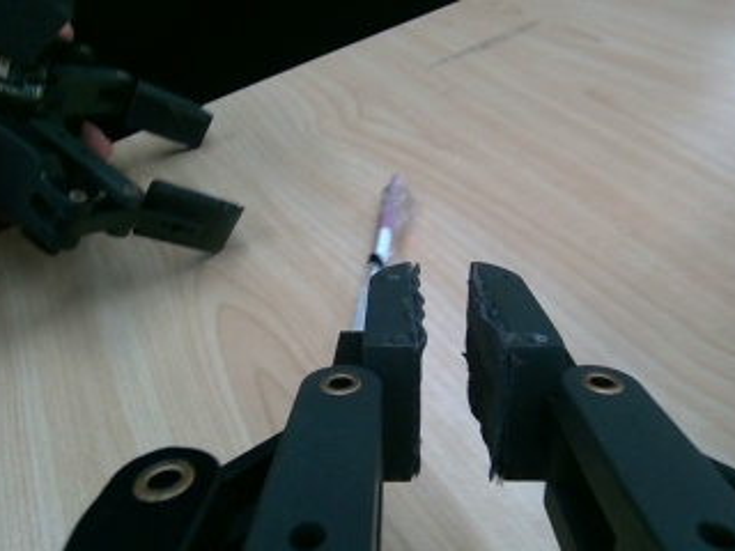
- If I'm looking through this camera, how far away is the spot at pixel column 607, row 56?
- 29.2 centimeters
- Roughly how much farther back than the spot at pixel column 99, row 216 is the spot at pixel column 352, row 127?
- 10.3 centimeters
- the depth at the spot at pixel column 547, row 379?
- 7.4 centimeters
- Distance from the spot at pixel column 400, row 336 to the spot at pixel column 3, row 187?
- 16.7 centimeters
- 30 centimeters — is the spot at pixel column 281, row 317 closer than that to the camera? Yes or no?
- yes
